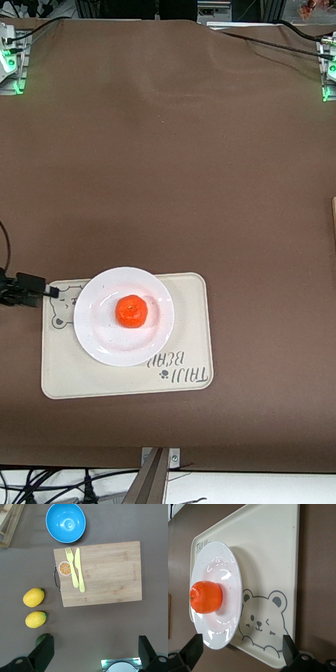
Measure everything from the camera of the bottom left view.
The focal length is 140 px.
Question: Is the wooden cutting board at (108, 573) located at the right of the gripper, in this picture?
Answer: Yep.

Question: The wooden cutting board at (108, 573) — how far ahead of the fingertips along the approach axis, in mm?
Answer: Roughly 412 mm.

